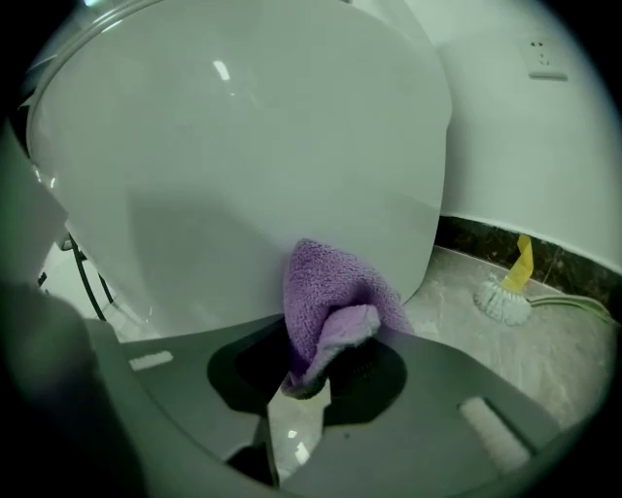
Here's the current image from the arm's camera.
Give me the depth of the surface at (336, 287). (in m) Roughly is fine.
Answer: 0.08 m.
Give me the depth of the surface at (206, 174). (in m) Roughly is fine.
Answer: 0.05 m.
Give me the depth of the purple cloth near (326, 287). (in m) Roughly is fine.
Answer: 0.08 m.
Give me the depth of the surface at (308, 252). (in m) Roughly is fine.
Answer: 0.09 m.
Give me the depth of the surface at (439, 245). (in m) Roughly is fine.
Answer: 0.35 m.
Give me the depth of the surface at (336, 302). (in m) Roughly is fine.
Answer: 0.08 m.
